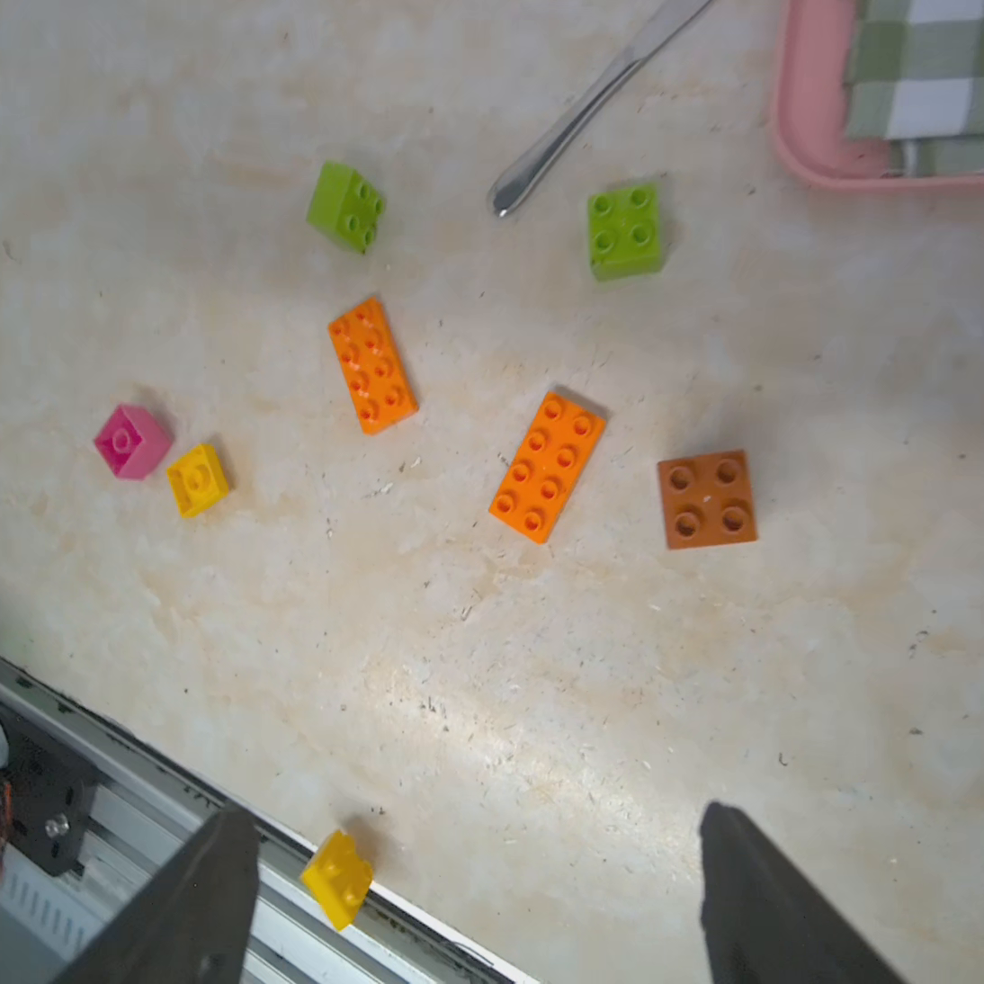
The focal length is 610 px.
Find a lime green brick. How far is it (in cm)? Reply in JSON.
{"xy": [344, 210], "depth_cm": 31.5}
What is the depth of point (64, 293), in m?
0.43
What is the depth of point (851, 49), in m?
0.26
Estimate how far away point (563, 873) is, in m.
0.29
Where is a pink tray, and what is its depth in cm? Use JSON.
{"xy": [829, 161], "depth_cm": 26.1}
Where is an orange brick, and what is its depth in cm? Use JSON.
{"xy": [566, 431], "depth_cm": 28.9}
